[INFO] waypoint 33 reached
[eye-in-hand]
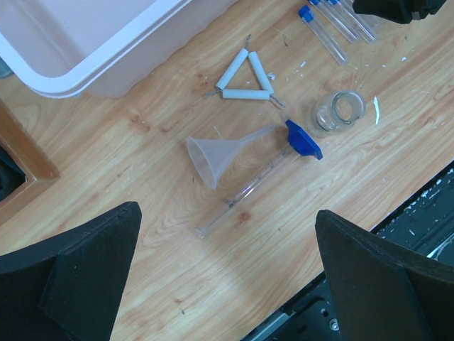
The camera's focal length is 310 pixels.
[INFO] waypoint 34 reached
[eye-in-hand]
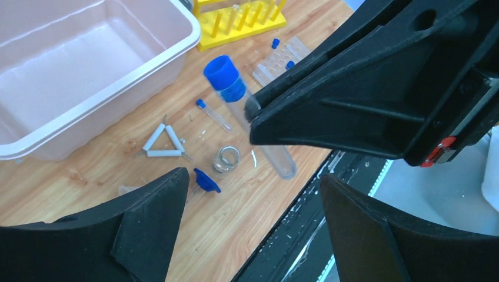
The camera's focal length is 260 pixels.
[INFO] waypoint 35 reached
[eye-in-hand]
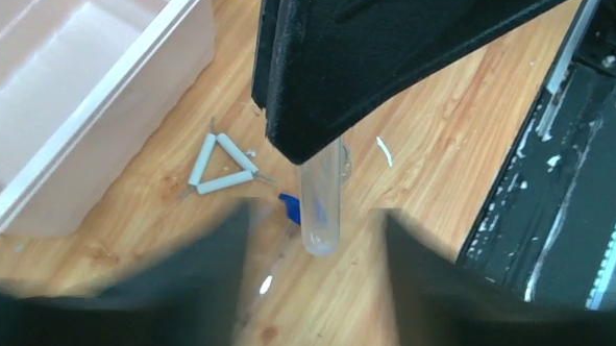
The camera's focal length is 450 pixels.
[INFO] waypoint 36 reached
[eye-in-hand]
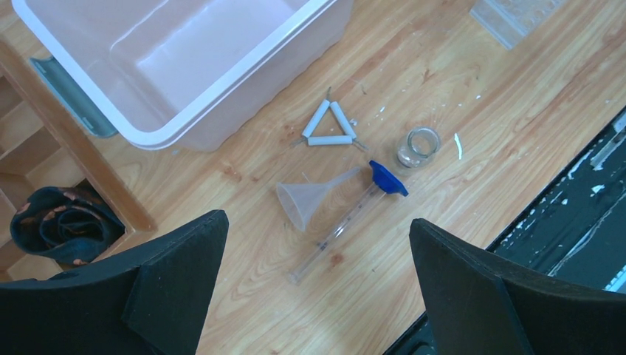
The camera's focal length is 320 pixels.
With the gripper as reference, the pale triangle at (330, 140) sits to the right.
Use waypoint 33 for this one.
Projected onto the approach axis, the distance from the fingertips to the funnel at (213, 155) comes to 0.148 meters.
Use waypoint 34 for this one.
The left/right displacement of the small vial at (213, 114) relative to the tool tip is 0.082 meters left.
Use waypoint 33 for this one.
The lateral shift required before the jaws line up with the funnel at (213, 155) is 0.018 meters left.
